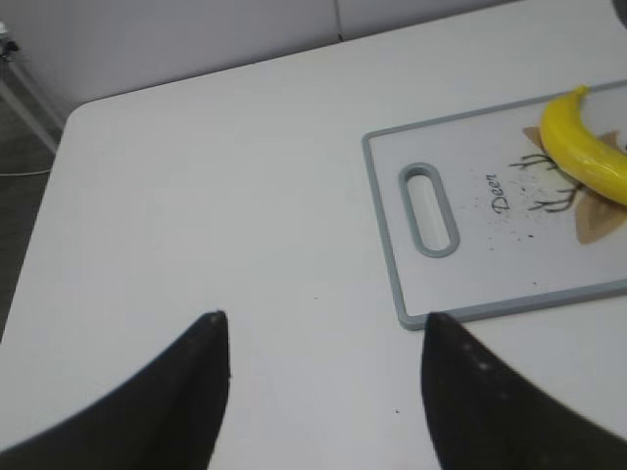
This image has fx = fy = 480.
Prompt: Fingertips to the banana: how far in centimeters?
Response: 37.9 centimetres.

